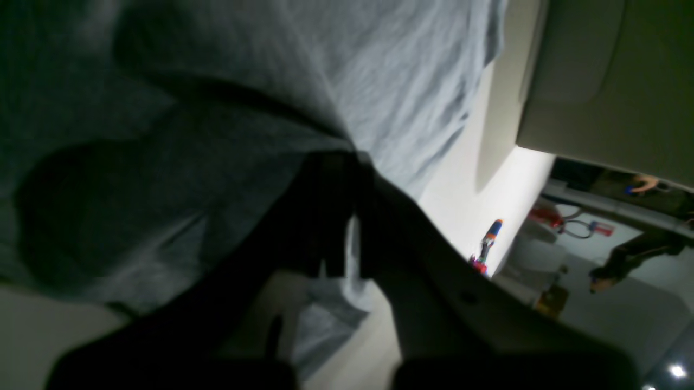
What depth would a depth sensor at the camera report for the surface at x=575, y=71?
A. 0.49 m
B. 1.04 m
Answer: A. 0.49 m
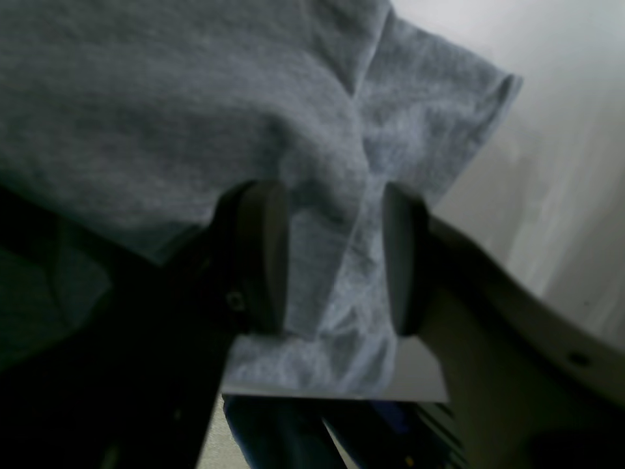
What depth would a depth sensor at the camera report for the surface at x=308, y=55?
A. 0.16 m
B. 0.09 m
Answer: A. 0.16 m
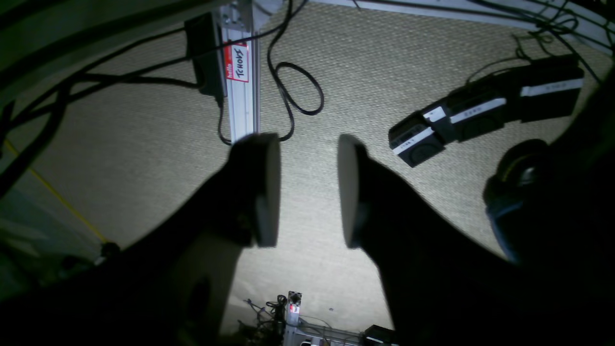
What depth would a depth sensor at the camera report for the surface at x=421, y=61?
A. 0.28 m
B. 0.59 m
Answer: B. 0.59 m
